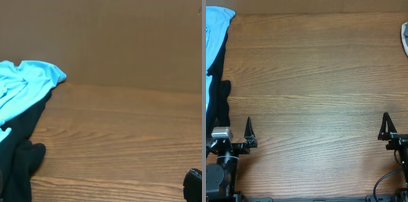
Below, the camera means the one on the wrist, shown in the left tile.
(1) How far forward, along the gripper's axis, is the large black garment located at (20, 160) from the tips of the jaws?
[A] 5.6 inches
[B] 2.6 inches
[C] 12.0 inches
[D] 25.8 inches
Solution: A
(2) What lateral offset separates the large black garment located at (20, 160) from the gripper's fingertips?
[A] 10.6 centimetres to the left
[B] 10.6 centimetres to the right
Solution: A
